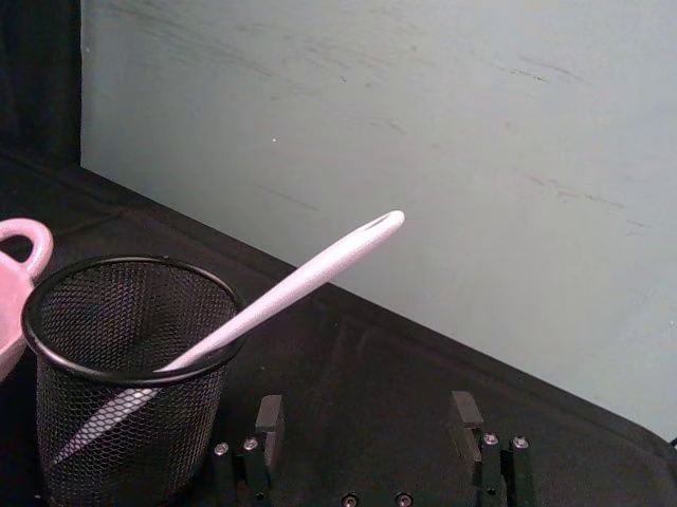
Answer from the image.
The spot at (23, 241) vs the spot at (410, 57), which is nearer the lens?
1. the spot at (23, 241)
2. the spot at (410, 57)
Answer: 1. the spot at (23, 241)
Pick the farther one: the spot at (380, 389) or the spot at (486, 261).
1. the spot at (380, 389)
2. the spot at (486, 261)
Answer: 2. the spot at (486, 261)
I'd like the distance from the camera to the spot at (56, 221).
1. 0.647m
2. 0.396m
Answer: 2. 0.396m
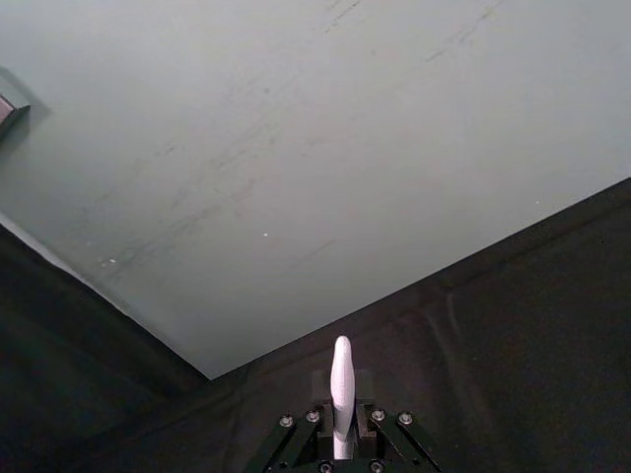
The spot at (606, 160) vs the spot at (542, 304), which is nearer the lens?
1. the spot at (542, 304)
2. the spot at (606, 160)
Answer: 1. the spot at (542, 304)
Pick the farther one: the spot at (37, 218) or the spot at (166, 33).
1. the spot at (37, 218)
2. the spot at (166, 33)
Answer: 1. the spot at (37, 218)
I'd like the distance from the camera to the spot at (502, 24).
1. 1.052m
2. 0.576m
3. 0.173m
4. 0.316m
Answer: 2. 0.576m
